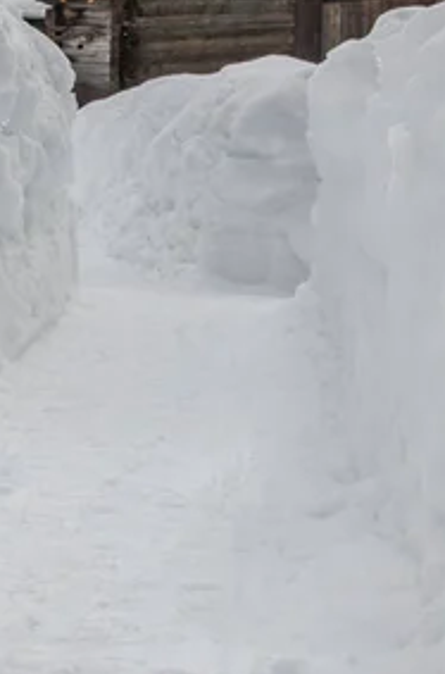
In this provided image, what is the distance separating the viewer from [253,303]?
715cm

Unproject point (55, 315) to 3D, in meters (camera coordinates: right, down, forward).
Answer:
(-0.94, -0.12, 5.64)

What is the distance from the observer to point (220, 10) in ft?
36.6

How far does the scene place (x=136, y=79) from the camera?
38.1ft

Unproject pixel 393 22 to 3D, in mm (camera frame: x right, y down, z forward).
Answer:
(816, -1486, 4683)

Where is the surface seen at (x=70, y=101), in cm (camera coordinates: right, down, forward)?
(-97, -151, 624)

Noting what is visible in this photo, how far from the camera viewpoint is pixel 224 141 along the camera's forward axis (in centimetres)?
863

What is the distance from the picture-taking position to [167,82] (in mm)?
10145

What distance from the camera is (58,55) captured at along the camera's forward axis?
243 inches

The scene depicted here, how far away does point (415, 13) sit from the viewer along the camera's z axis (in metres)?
4.07

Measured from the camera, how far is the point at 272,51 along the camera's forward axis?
36.3ft

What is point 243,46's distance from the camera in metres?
11.2
